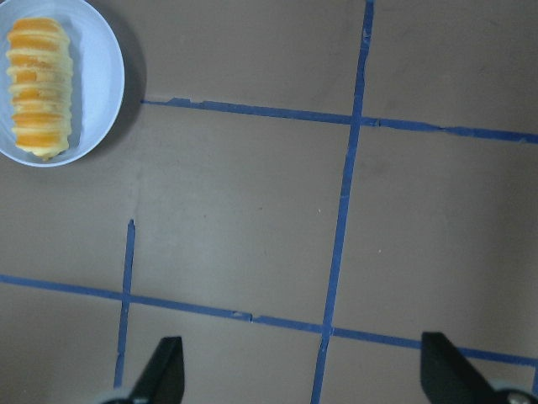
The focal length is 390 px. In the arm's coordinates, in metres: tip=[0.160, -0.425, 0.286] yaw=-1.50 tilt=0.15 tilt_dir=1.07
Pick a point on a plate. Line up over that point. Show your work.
Plate: at (94, 48)
Where the gripper would land: (314, 248)
Error right in the image ~ -0.252 m
Error up in the image ~ 0.238 m
Image right, in the arm's axes = (cos(yaw), sin(yaw)) = (cos(-1.50), sin(-1.50)) = (0.071, -0.997)
Image up, in the arm's axes = (-sin(yaw), cos(yaw)) = (0.997, 0.071)
Move = error right * image right + error up * image up = -0.252 * (0.071, -0.997) + 0.238 * (0.997, 0.071) = (0.219, 0.268) m
New position = tip + move = (0.160, -0.425) + (0.219, 0.268) = (0.379, -0.157) m
Length of the move = sqrt(0.219**2 + 0.268**2) = 0.346 m
Lined up before moving (within 0.02 m)? 0.346 >= 0.02, so no
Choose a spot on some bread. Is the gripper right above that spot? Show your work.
Bread: at (39, 71)
Where the gripper would land: (314, 248)
Error right in the image ~ -0.293 m
Error up in the image ~ 0.202 m
Image right, in the arm's axes = (cos(yaw), sin(yaw)) = (cos(-1.50), sin(-1.50)) = (0.071, -0.997)
Image up, in the arm's axes = (-sin(yaw), cos(yaw)) = (0.997, 0.071)
Move = error right * image right + error up * image up = -0.293 * (0.071, -0.997) + 0.202 * (0.997, 0.071) = (0.181, 0.306) m
New position = tip + move = (0.160, -0.425) + (0.181, 0.306) = (0.341, -0.119) m
Length of the move = sqrt(0.181**2 + 0.306**2) = 0.356 m
Lined up (within 0.02 m)? 0.356 >= 0.02, so no
